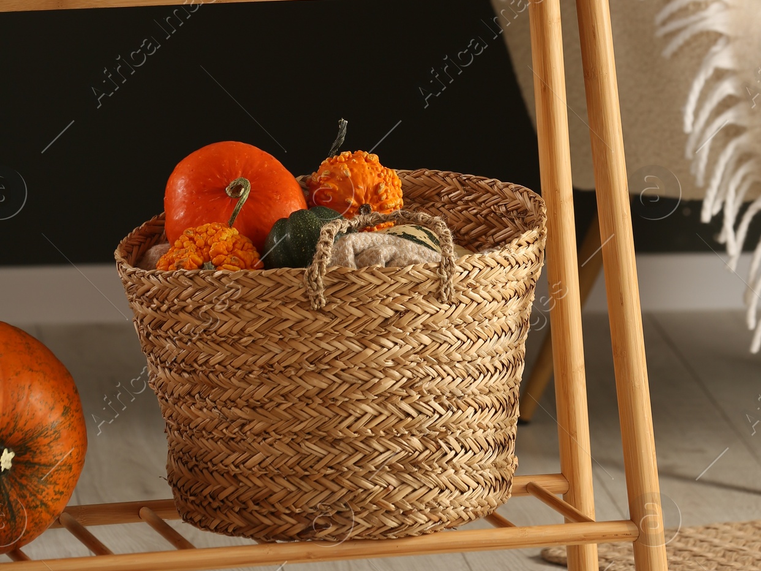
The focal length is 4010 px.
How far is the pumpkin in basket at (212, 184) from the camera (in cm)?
366.1
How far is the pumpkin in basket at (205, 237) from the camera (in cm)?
358.1
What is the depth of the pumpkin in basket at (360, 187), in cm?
370.1
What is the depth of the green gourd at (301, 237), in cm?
357.4
